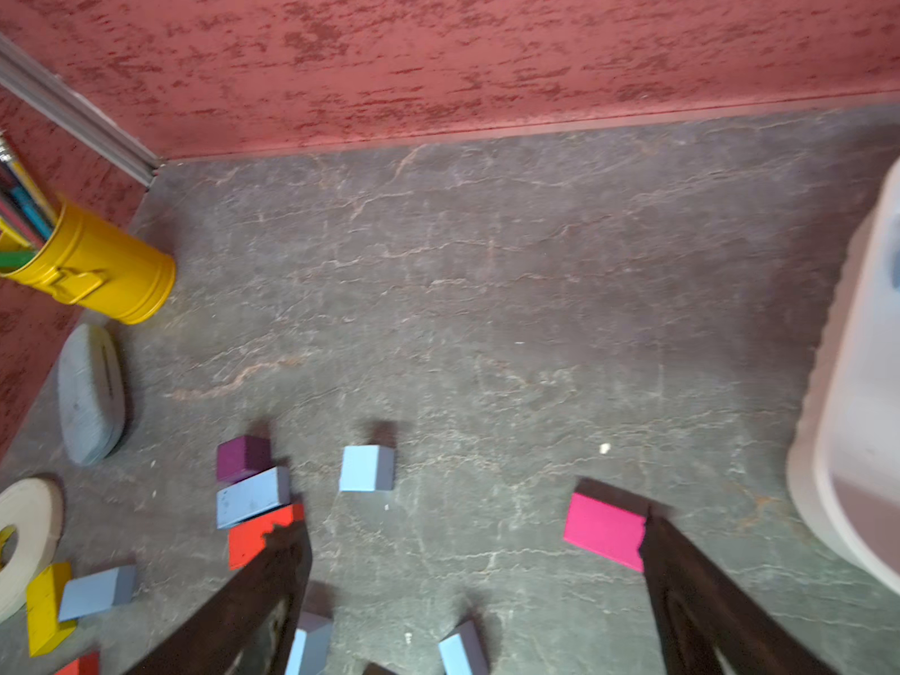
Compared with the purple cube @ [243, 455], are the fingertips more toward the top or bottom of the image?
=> Bottom
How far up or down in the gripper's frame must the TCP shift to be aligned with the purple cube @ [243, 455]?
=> 14.0 cm down
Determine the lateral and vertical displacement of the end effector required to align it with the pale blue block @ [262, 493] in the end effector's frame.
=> 17.5 cm left, 16.5 cm down
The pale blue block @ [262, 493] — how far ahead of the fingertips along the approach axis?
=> 16.1 cm
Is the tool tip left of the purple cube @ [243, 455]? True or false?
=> False
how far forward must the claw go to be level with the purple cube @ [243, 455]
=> 17.5 cm
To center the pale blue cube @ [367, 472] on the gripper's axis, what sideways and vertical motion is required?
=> 7.8 cm left, 12.4 cm down
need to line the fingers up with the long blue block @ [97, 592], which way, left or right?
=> Left
